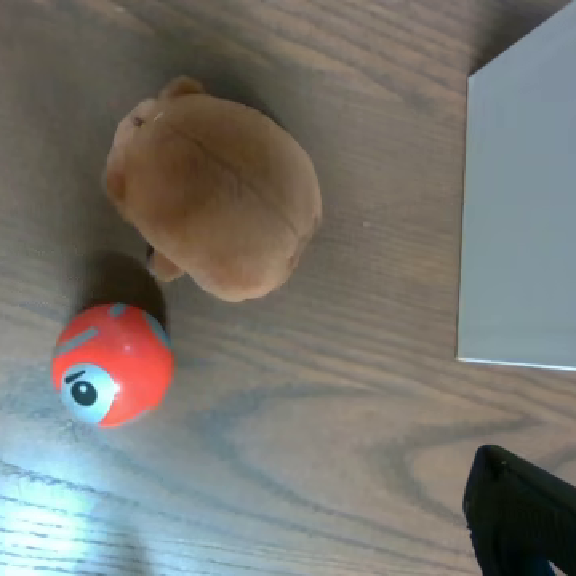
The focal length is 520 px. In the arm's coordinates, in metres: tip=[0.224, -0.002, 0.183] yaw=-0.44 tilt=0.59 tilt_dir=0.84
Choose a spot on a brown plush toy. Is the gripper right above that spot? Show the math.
Brown plush toy: at (212, 175)
Where the gripper would land: (150, 395)
Gap right in the picture ≈ 0.021 m
Gap up in the picture ≈ 0.095 m
Picture right, in the arm's axes = (cos(yaw), sin(yaw)) = (cos(-0.44), sin(-0.44)) = (0.905, -0.426)
Picture up, in the arm's axes = (-sin(yaw), cos(yaw)) = (0.426, 0.905)
Move = gap right * picture right + gap up * picture up = 0.021 * (0.905, -0.426) + 0.095 * (0.426, 0.905) = (0.059, 0.077) m
Target = tip + move = (0.224, -0.002) + (0.059, 0.077) = (0.283, 0.075) m
Length of the move = sqrt(0.059^2 + 0.077^2) = 0.097 m
Lined up (within 0.02 m)? 0.097 >= 0.02, so no
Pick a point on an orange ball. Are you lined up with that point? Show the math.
Orange ball: at (111, 368)
Where the gripper would land: (150, 395)
Gap right in the picture ≈ -0.018 m
Gap up in the picture ≈ 0.013 m
Picture right, in the arm's axes = (cos(yaw), sin(yaw)) = (cos(-0.44), sin(-0.44)) = (0.905, -0.426)
Picture up, in the arm's axes = (-sin(yaw), cos(yaw)) = (0.426, 0.905)
Move = gap right * picture right + gap up * picture up = -0.018 * (0.905, -0.426) + 0.013 * (0.426, 0.905) = (-0.011, 0.019) m
Target = tip + move = (0.224, -0.002) + (-0.011, 0.019) = (0.213, 0.017) m
Length of the move = sqrt((-0.011)^2 + 0.019^2) = 0.022 m
Lined up (within 0.02 m)? 0.022 >= 0.02, so no
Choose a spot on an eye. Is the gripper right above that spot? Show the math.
Eye: at (87, 391)
Where the gripper would land: (150, 395)
Gap right in the picture ≈ -0.029 m
Gap up in the picture ≈ 0.002 m
Picture right, in the arm's axes = (cos(yaw), sin(yaw)) = (cos(-0.44), sin(-0.44)) = (0.905, -0.426)
Picture up, in the arm's axes = (-sin(yaw), cos(yaw)) = (0.426, 0.905)
Move = gap right * picture right + gap up * picture up = -0.029 * (0.905, -0.426) + 0.002 * (0.426, 0.905) = (-0.025, 0.014) m
Target = tip + move = (0.224, -0.002) + (-0.025, 0.014) = (0.199, 0.012) m
Length of the move = sqrt((-0.025)^2 + 0.014^2) = 0.029 m
Lined up (within 0.02 m)? 0.029 >= 0.02, so no
